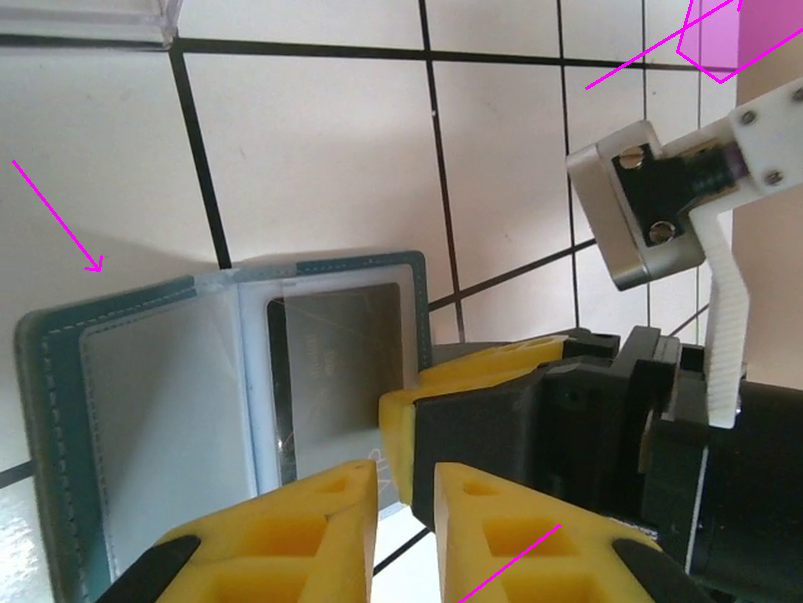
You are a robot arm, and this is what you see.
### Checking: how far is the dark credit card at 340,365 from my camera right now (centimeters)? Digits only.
18.1

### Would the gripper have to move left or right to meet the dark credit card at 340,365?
left

